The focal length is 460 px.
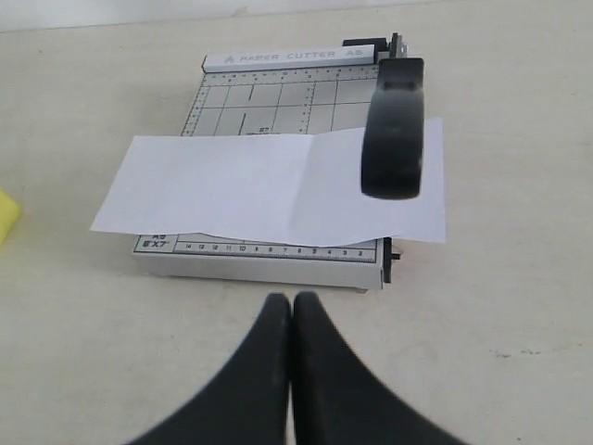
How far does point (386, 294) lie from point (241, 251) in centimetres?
10.3

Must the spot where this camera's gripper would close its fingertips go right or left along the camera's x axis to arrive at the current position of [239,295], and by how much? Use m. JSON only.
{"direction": "left", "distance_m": 0.038}

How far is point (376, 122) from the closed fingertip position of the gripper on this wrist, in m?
0.06

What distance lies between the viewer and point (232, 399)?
71mm

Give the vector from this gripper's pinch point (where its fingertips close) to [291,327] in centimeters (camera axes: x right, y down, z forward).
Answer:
(0.0, -0.6, -2.3)

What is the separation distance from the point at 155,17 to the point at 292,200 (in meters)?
0.40

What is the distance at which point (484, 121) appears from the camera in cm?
39.3

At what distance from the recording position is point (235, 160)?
0.36 m

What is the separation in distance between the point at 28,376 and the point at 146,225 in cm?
13.2

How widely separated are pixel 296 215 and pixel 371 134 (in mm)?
191

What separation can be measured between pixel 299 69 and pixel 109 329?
0.27 metres

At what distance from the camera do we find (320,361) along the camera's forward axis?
0.275 feet

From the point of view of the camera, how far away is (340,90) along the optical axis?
0.40 metres

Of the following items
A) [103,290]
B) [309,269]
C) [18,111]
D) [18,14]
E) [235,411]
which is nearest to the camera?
[235,411]

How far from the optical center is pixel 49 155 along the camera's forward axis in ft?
1.55

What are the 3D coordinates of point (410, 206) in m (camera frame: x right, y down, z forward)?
(0.077, 0.006, 0.298)

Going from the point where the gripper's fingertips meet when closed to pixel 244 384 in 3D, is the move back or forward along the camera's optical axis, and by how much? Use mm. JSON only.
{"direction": "back", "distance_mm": 45}

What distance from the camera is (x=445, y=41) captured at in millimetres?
469

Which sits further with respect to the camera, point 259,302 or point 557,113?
point 557,113

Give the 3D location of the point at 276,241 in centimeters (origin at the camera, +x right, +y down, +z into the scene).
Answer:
(-1.0, 3.0, 31.0)

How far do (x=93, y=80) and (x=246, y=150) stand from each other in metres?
0.28

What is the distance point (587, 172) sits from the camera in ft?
1.13

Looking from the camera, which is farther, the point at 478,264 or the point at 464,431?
the point at 478,264

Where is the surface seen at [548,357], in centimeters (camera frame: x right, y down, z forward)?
(15.1, 9.4, 27.1)

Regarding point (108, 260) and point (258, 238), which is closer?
point (258, 238)

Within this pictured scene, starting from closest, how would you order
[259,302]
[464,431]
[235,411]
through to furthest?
[235,411]
[464,431]
[259,302]

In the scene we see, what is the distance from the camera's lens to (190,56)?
1.762 feet
